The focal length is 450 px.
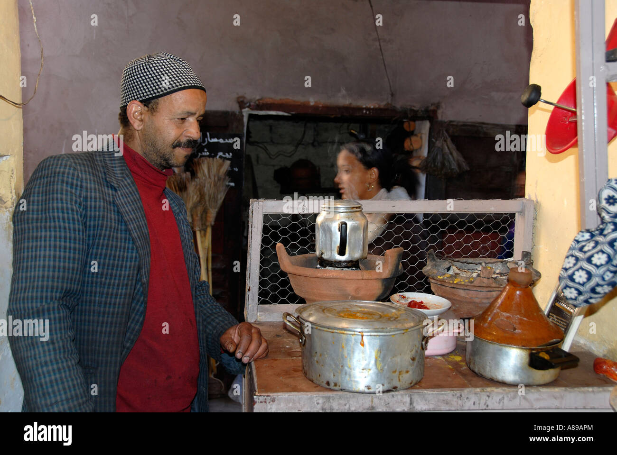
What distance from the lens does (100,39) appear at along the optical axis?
14.8 feet

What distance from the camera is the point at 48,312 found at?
4.67 feet

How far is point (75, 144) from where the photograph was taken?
456cm

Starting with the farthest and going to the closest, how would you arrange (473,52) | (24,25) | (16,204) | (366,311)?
(473,52)
(24,25)
(16,204)
(366,311)

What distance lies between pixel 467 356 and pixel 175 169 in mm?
3632

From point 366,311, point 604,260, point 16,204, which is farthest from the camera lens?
point 16,204

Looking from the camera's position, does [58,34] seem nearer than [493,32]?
Yes

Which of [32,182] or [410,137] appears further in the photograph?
[410,137]

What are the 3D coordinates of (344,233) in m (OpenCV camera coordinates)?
(0.16, 0.03, 1.94)

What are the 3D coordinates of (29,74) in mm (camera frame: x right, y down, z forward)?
(-2764, -1520, 4430)

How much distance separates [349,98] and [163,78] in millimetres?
3422

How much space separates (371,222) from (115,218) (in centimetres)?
256

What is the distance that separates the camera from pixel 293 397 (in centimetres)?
153

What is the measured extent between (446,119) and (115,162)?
4.27 metres

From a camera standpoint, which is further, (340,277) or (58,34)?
(58,34)

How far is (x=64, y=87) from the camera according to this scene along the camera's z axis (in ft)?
14.7

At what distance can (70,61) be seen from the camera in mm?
4480

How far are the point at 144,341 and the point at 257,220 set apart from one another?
2.86ft

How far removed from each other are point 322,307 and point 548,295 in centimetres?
147

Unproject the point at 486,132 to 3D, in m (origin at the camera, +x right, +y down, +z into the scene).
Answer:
(2.11, -1.13, 5.30)

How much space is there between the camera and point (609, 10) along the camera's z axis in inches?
80.2

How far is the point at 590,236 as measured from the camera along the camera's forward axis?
1.41m

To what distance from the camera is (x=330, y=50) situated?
492cm
